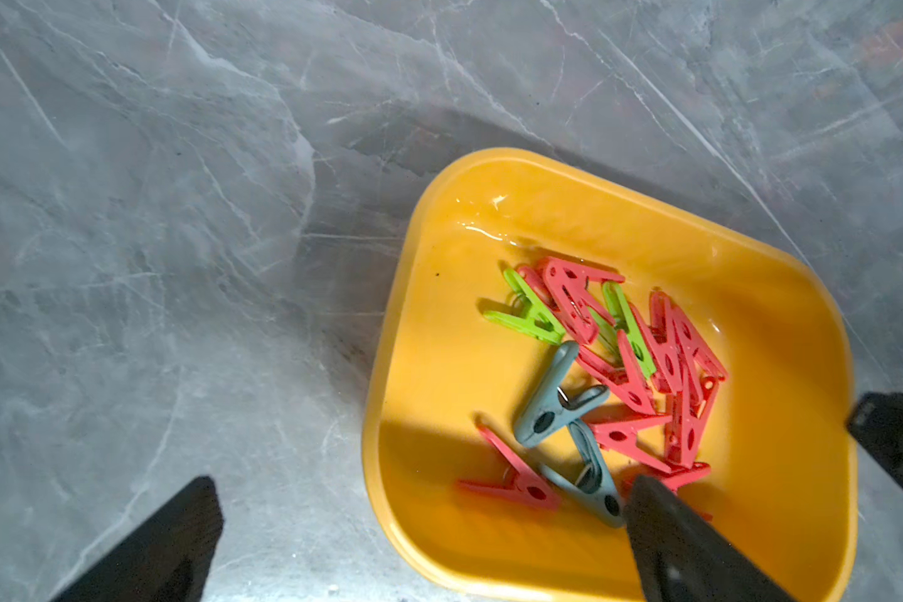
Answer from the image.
(1) Suppose the red clothespin at pixel (566, 277) were carried across to the other side of the gripper. Would the gripper then be to the right of it, as the camera sees it?
Solution: yes
(2) If this image were spun half a turn, would the gripper appear left of the grey-blue clothespin at pixel (549, 410)?
Solution: no
